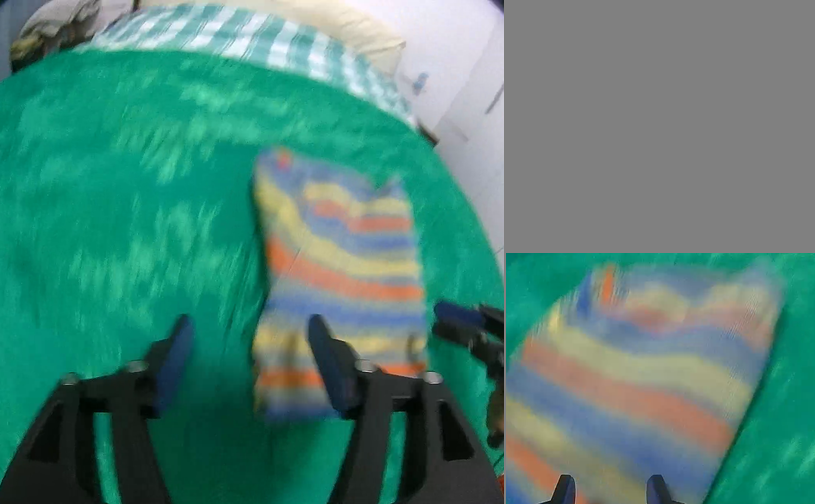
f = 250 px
Comparing pixel 579,393 and pixel 527,323, the smaller distance from the camera belongs to pixel 579,393.
Comparing pixel 782,433 and pixel 790,491, the smaller distance from the camera belongs to pixel 790,491.
Comparing pixel 746,492 and pixel 742,377, the smaller distance from the camera belongs to pixel 746,492.
Along the camera's viewing axis, pixel 712,329 is 7.0 in out.
The distance from pixel 579,393 to pixel 782,433 is 5.2 in.
The vector from pixel 742,377 to pixel 527,323 has a length of 9.5 in.
Between pixel 712,329 and pixel 746,492, the distance is 4.4 in.
